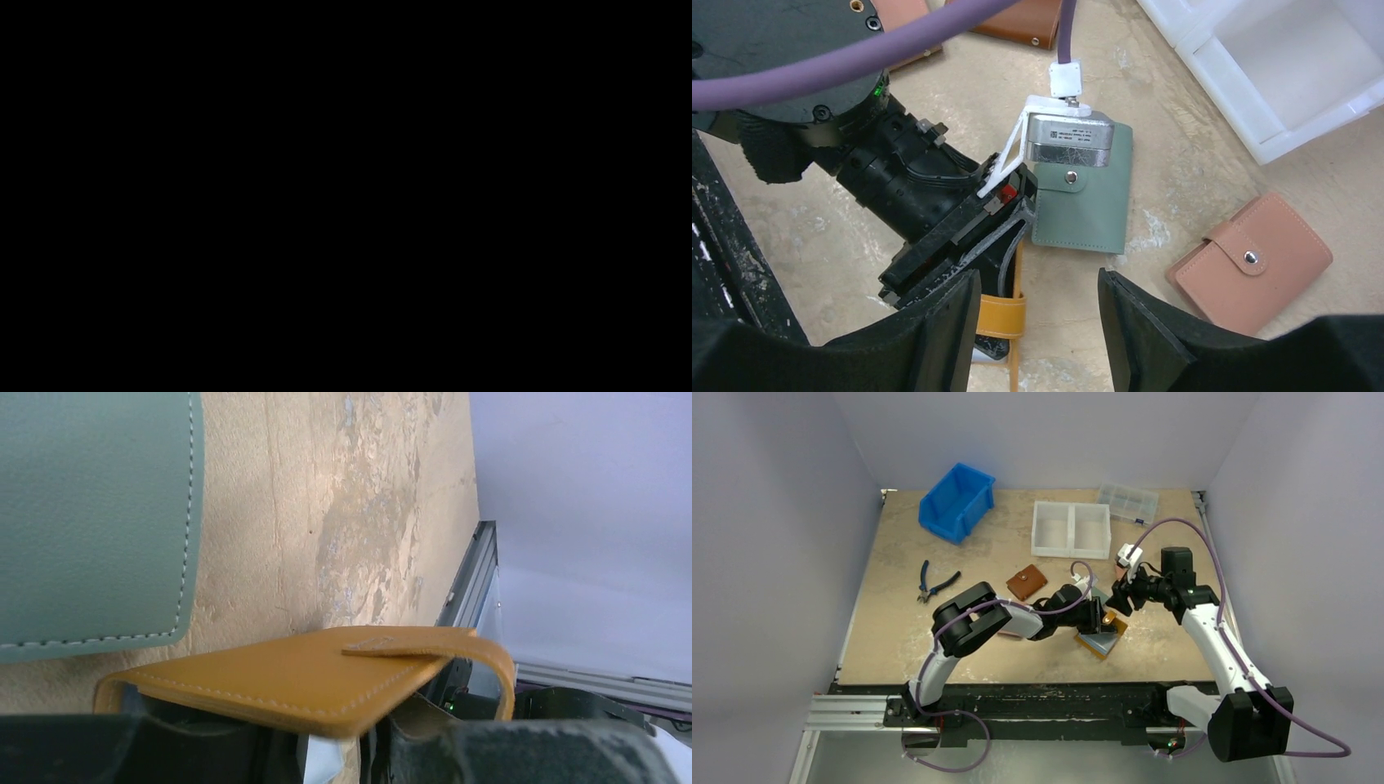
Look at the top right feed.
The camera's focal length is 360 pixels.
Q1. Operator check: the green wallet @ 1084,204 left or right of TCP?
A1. Right.

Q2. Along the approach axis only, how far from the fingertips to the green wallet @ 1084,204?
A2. ~4.5 in.

